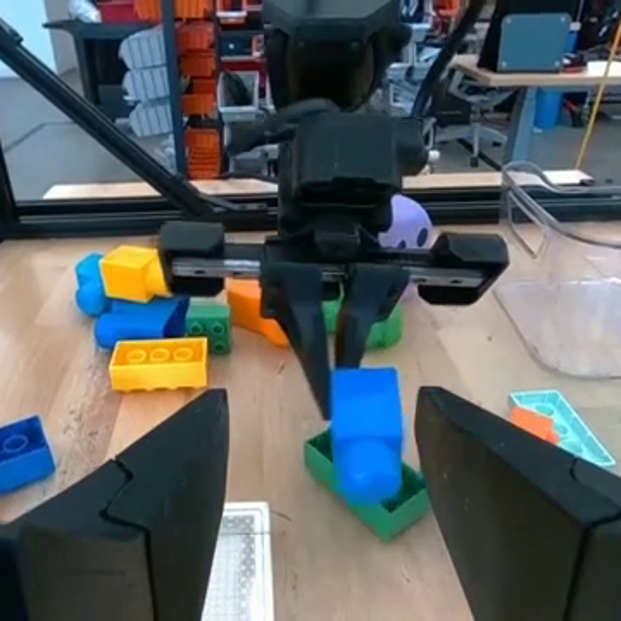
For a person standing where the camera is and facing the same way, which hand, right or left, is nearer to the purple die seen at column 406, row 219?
right
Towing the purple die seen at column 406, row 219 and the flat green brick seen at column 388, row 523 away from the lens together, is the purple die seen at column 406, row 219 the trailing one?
no
